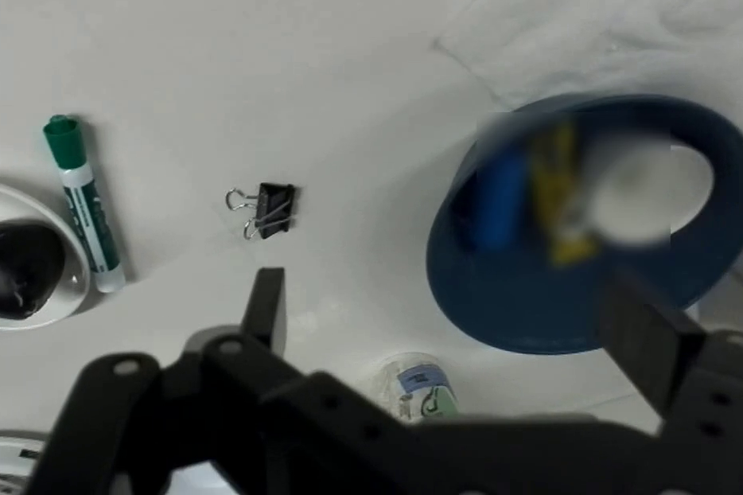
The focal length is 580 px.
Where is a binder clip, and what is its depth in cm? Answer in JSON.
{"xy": [270, 203], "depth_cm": 35.0}
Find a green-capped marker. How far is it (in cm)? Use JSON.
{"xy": [61, 131], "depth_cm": 31.0}
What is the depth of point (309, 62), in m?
0.310
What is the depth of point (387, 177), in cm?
35.6
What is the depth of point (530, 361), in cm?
47.1
